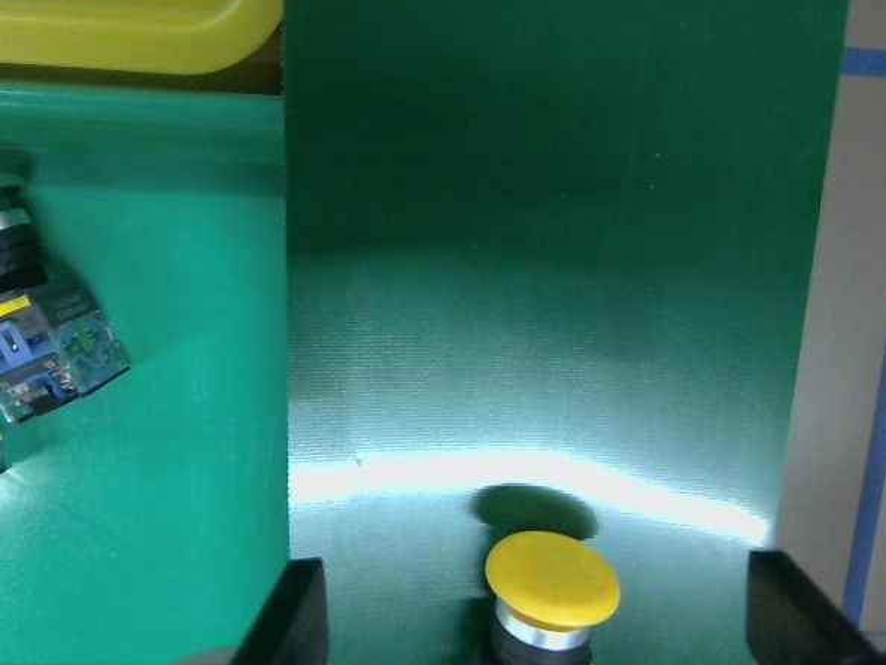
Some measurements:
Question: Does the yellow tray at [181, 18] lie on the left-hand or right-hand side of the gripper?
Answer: left

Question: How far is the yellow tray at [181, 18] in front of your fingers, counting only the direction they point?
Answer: 80 millimetres

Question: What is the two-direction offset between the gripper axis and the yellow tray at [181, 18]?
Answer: 109 millimetres left, then 147 millimetres up

